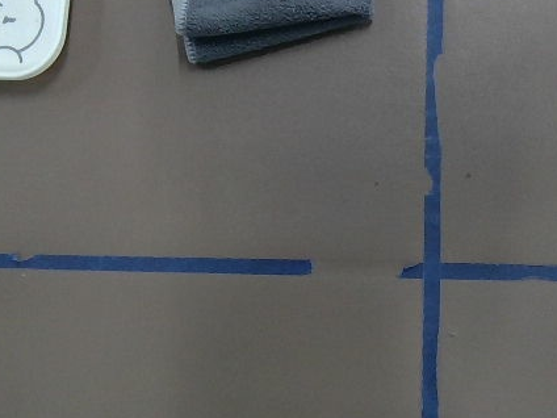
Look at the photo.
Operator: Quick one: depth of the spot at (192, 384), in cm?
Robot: 37.8 cm
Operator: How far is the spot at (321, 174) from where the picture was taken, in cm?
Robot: 37.7 cm
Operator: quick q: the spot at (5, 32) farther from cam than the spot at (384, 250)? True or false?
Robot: True
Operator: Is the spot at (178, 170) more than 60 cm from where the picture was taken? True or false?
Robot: False
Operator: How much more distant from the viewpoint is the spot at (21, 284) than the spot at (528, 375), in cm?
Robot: 6.4 cm
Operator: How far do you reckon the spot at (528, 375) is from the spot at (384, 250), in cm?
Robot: 10.9 cm
